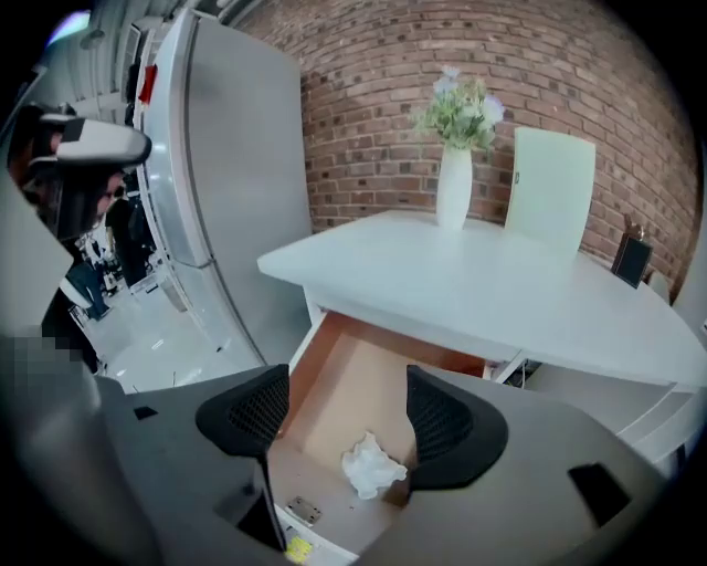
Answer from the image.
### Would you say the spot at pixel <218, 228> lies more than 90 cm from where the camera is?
nope

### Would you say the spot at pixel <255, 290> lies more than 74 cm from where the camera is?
nope

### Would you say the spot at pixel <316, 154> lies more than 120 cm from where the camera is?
nope

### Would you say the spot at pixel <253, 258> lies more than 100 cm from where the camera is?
nope

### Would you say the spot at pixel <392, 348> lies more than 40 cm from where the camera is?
nope

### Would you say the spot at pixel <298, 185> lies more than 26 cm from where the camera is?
yep

